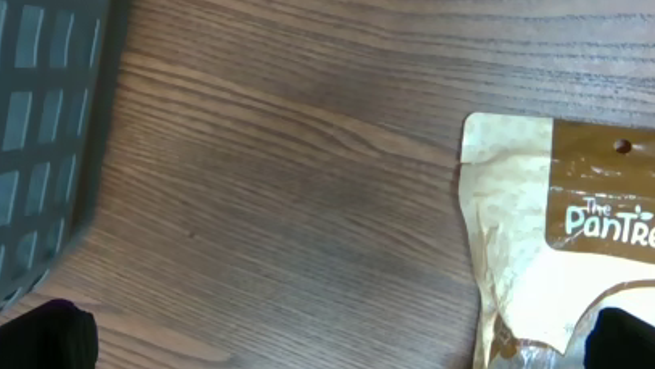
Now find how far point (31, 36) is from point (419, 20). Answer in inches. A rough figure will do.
About 7 inches.
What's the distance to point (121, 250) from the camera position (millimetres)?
About 338 millimetres.
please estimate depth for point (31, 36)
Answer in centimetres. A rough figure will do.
About 22 centimetres.
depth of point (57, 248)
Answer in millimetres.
About 294 millimetres.
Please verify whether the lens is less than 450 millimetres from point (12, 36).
Yep.
